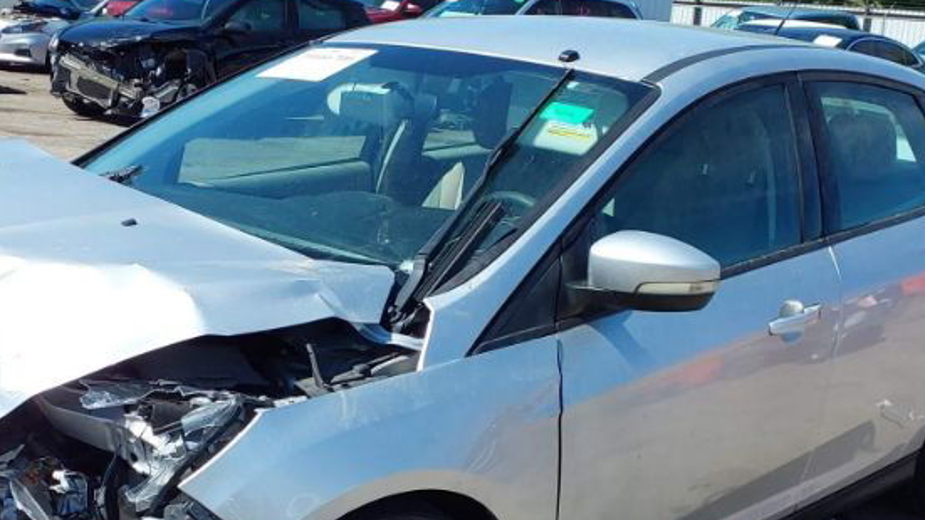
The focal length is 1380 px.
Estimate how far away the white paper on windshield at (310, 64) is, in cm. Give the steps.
Edges: (259, 75), (376, 49)
Actual size: about 39.9 cm
Apparent size = sqrt((376 - 259)^2 + (75 - 49)^2) = 120 px
Distance from the camera = focal length * actual size / apparent size = 1380 * 39.9 / 120 = 458.9 cm
